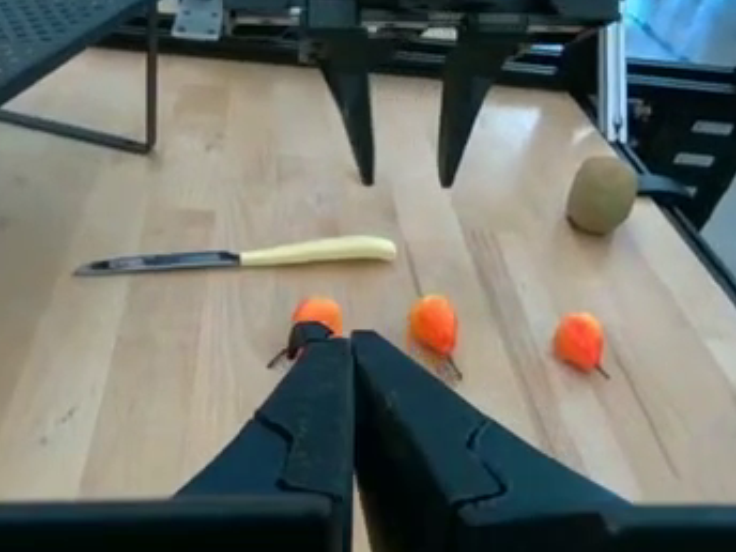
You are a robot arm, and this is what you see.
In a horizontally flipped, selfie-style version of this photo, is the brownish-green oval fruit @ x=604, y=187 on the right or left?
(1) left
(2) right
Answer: 1
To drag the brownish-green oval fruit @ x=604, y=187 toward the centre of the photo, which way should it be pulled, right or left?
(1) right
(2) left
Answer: 2
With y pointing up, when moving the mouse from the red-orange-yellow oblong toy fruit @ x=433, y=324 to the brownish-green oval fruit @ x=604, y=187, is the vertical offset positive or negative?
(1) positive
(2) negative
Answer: 1
